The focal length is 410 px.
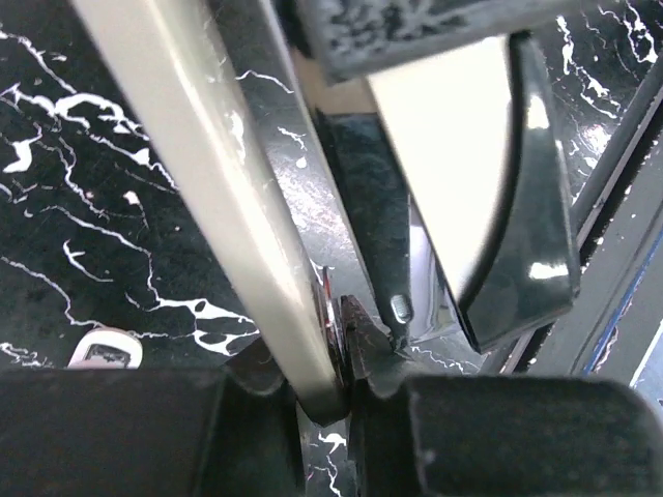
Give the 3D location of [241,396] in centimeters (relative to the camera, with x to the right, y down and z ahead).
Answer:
(-1.0, 1.5, 4.3)

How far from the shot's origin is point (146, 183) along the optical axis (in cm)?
20.1

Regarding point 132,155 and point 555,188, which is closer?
point 555,188

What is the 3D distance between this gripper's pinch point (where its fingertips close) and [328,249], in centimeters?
9.5

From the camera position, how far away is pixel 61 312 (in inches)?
7.66

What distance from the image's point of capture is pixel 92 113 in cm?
18.9

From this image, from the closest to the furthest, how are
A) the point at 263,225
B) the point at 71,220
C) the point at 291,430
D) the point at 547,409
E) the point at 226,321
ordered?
the point at 547,409 < the point at 263,225 < the point at 291,430 < the point at 71,220 < the point at 226,321

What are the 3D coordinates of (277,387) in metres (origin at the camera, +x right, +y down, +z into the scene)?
(-0.010, 0.023, 0.070)

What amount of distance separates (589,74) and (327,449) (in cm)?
33.2

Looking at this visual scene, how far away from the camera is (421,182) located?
6.6cm

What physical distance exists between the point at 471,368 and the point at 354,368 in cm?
24.3

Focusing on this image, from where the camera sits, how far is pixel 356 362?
0.281 ft

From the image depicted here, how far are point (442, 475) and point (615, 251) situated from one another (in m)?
0.378

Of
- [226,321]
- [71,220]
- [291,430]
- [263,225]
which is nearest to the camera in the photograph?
[263,225]

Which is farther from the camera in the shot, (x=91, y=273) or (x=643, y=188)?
(x=643, y=188)

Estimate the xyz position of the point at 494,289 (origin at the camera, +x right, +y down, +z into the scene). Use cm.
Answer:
(3.1, 0.7, 7.8)

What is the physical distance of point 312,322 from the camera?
0.073 metres

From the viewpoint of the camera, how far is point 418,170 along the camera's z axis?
2.54 inches

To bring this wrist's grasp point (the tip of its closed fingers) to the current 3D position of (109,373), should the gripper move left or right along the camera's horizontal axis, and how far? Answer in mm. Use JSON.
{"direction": "left", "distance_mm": 17}

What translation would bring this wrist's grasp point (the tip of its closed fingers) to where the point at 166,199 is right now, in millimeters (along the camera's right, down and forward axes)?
(-83, -46, 56)

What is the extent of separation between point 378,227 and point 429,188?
0.012m

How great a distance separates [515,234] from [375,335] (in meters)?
0.044

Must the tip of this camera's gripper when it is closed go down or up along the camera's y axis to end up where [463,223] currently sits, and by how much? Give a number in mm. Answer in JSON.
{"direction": "up", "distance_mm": 24}

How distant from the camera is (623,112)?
322mm

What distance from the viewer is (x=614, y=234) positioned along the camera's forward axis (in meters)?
0.334

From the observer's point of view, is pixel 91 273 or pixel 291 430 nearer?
pixel 291 430

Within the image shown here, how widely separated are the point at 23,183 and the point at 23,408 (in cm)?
19.6
